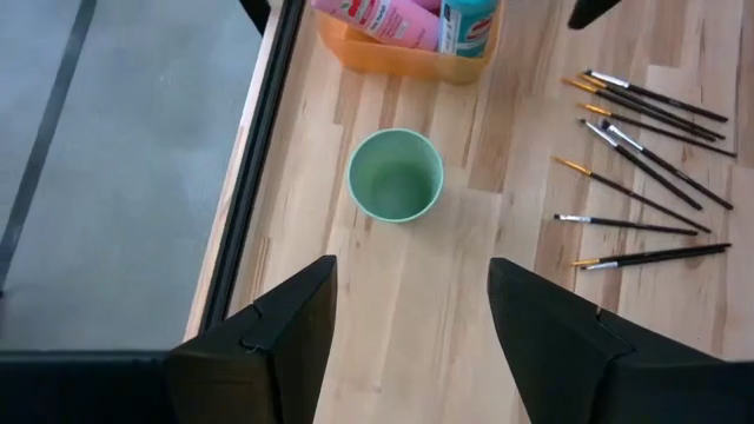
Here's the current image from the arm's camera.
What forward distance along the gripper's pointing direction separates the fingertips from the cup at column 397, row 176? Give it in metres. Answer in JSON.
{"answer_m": 0.308}
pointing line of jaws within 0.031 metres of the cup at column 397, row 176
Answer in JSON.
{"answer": false}
